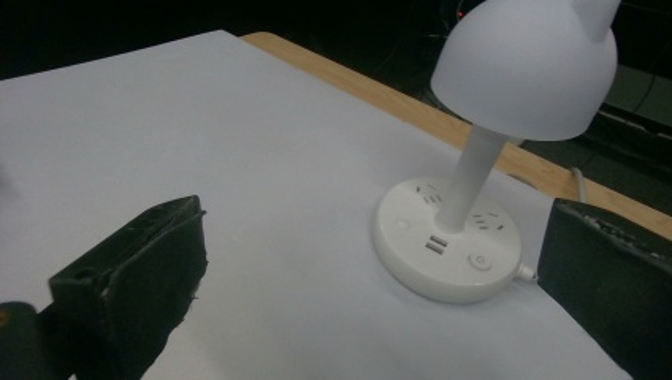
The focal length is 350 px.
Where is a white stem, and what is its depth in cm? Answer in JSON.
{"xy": [485, 141], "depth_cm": 21.6}
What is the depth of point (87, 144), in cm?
35.8
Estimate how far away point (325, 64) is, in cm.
59.5
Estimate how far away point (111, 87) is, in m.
0.443
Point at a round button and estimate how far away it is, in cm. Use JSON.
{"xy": [479, 262], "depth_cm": 25.1}
